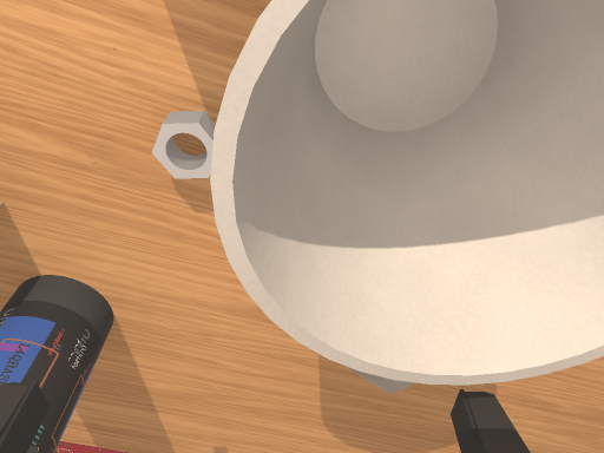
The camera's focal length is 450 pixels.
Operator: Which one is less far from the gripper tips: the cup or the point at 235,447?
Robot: The cup.
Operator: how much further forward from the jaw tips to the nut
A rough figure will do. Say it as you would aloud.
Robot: Seventy-three millimetres.
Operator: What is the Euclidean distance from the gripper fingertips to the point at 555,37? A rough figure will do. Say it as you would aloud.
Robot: One hundred eight millimetres.
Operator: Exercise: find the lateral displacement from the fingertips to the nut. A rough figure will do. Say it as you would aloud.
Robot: Thirty millimetres to the left.
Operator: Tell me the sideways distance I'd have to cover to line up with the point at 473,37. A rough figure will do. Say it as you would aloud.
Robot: Sixty millimetres to the right.
